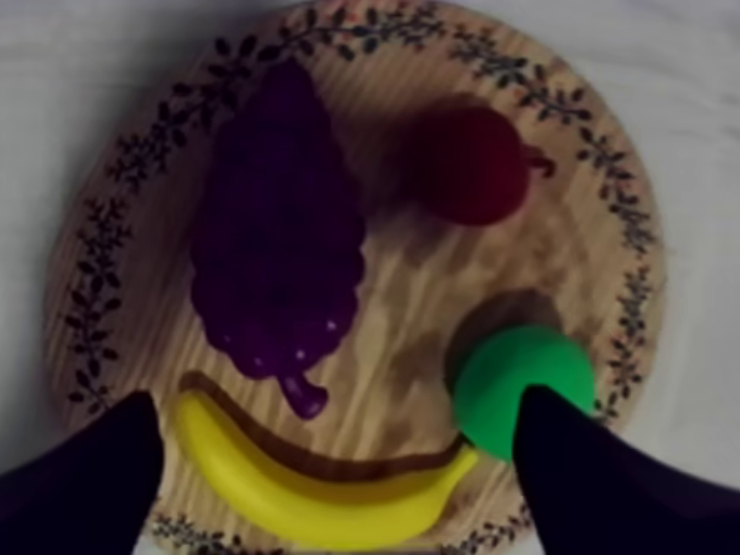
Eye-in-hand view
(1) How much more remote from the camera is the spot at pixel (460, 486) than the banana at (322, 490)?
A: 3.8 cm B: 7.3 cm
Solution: A
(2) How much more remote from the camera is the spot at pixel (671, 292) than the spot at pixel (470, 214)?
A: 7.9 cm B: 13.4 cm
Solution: A
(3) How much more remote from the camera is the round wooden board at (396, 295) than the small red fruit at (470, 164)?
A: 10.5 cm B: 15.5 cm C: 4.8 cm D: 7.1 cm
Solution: C
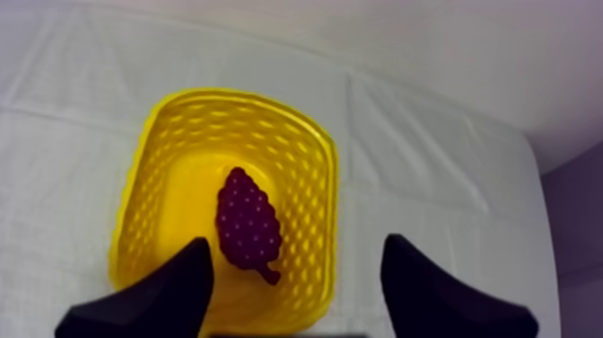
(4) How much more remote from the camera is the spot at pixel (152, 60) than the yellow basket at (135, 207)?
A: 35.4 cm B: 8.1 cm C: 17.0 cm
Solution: C
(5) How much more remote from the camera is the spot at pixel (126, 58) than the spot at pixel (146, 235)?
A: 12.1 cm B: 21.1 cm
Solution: A
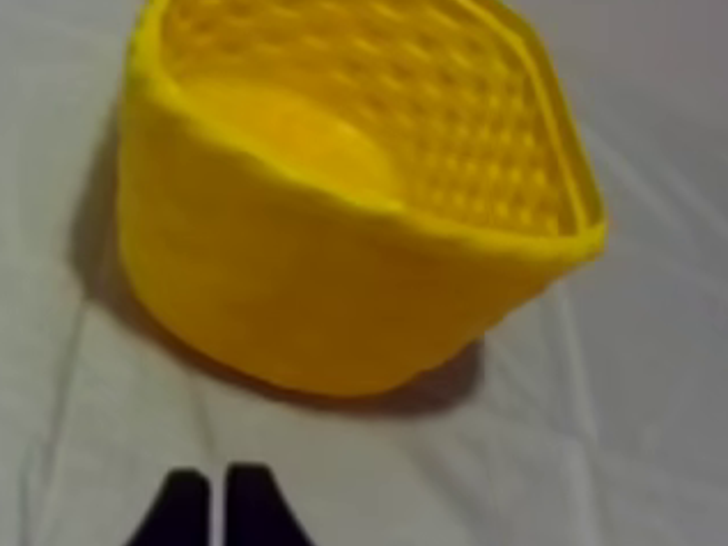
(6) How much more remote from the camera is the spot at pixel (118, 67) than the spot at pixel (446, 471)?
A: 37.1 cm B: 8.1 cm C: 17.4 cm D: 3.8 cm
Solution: B
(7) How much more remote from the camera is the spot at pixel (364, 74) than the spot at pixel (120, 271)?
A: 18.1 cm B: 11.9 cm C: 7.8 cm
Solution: B
